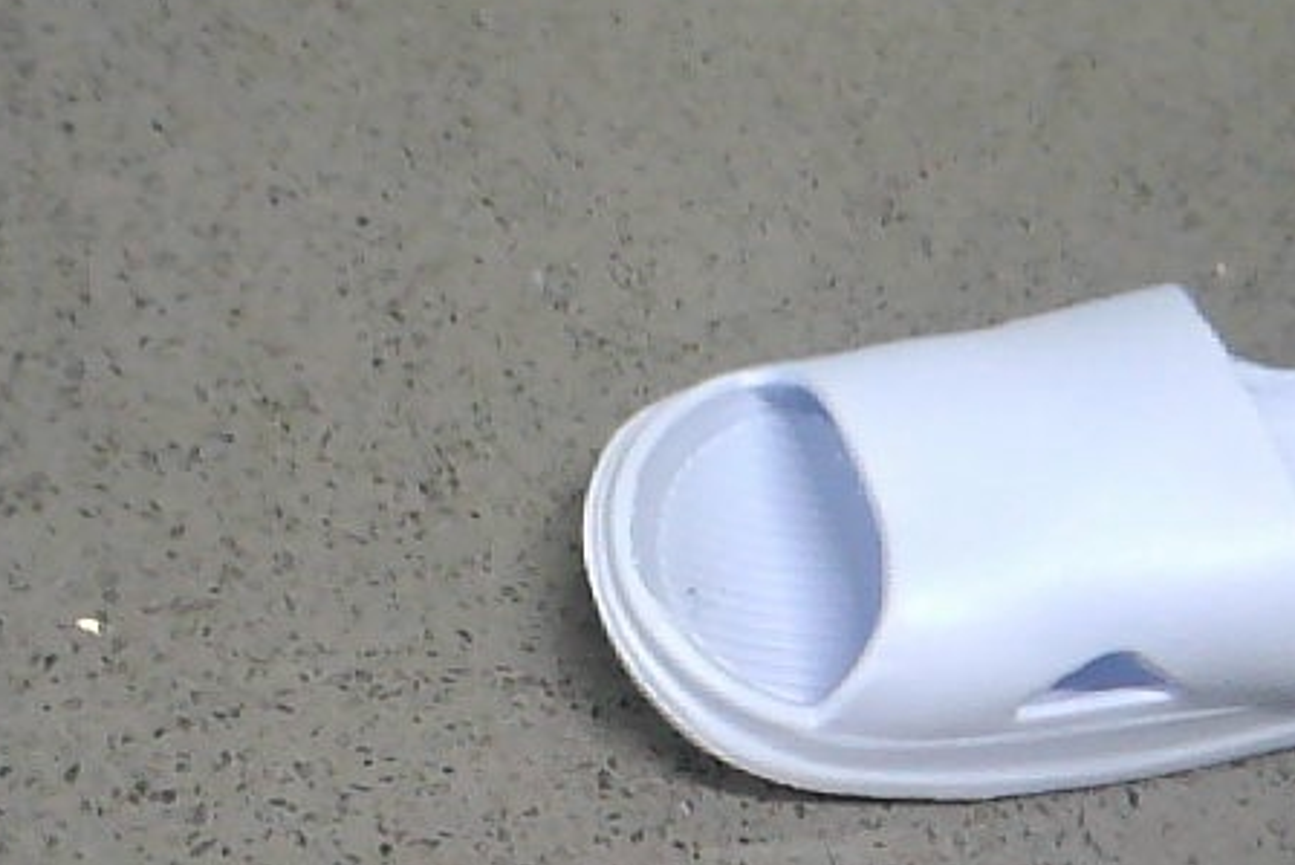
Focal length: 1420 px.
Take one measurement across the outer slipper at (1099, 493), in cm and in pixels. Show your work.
Real size ~ 9.1 cm
Endpoints: (1066, 310), (1150, 774)
Size in pixels = sqrt((1150 - 1066)**2 + (774 - 310)**2) = 472 px
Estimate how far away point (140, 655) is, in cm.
25.0
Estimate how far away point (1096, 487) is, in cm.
25.2
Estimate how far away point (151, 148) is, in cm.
31.6
